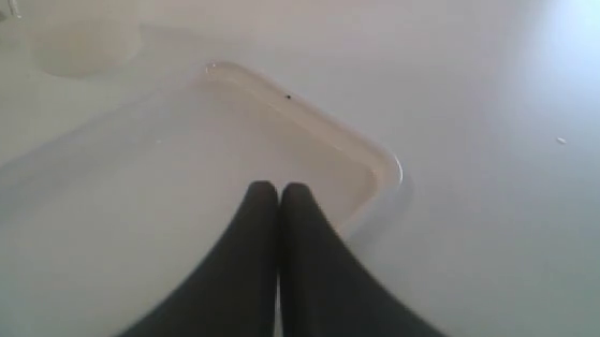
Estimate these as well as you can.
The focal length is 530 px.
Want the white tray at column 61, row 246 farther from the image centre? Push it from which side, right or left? right
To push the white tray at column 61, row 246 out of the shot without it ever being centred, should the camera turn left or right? right
